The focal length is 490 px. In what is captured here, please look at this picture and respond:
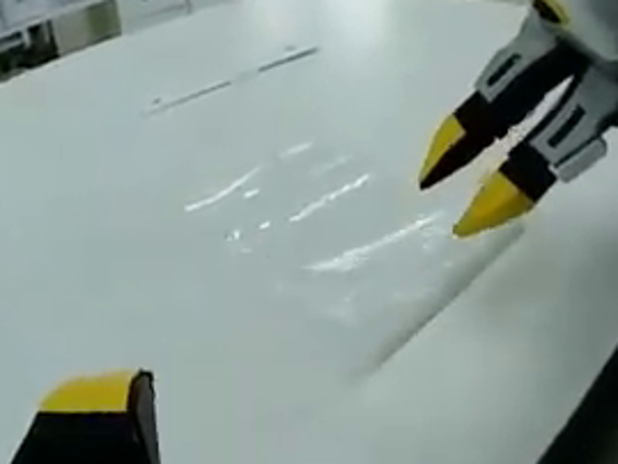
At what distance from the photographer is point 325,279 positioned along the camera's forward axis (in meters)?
0.326

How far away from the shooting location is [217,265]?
355mm

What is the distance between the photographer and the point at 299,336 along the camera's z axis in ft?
0.949

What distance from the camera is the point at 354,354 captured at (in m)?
0.271

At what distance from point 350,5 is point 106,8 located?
2.029 m

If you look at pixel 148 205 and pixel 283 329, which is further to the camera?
pixel 148 205

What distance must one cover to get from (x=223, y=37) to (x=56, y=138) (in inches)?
16.82

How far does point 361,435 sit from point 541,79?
8.79 inches

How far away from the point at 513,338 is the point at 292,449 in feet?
0.445

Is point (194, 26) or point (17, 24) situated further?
point (17, 24)

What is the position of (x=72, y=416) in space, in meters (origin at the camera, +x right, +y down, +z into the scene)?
(-0.052, 0.040, 0.089)

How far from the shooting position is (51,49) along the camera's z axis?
11.969 feet

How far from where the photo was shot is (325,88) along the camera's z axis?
0.599 meters

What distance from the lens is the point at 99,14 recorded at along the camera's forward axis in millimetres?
2555

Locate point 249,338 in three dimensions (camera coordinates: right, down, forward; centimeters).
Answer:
(-3.8, 6.6, 29.4)

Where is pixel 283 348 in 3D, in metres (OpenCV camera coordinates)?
(-0.017, 0.069, 0.284)

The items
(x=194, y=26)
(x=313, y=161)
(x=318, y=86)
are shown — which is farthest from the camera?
(x=194, y=26)

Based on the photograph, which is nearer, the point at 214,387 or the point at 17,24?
the point at 214,387

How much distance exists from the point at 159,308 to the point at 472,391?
0.684 ft

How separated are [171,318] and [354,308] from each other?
123 millimetres

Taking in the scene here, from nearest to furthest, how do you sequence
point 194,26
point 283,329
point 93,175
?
point 283,329, point 93,175, point 194,26

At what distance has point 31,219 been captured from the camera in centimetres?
44.8

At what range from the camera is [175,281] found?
346 mm
